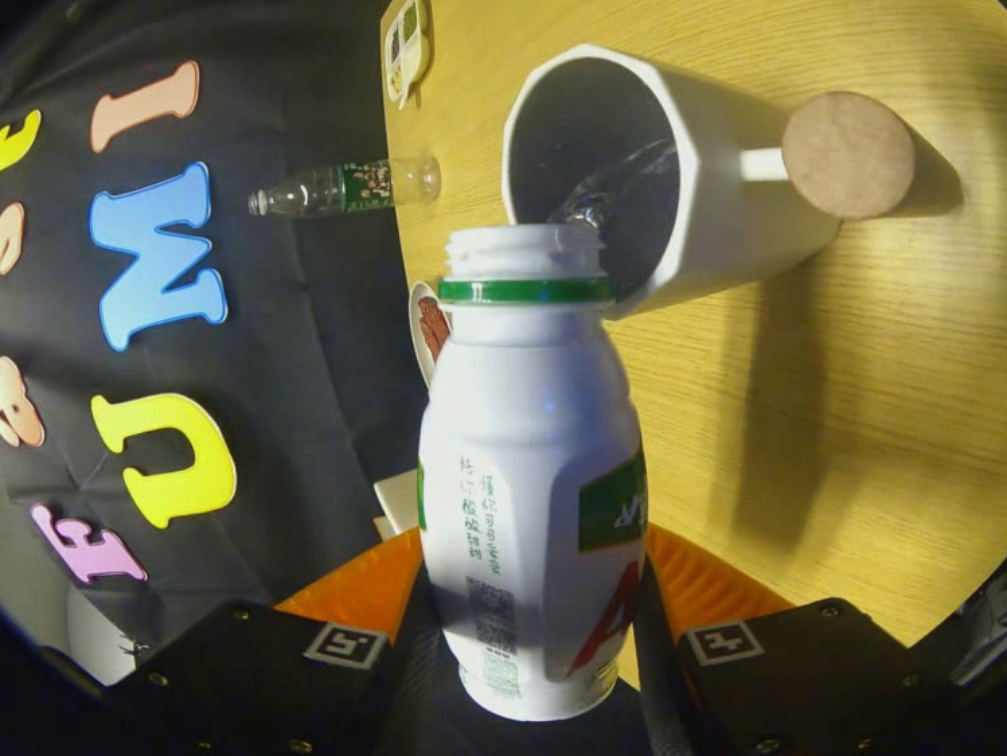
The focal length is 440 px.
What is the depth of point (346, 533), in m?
0.78
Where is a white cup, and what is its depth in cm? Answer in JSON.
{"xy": [729, 245], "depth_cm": 12.2}
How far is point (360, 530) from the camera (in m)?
0.79
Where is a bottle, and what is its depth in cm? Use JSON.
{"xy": [533, 484], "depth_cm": 8.1}
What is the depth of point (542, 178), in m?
0.16
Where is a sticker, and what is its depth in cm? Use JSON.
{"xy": [616, 498], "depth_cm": 8.9}
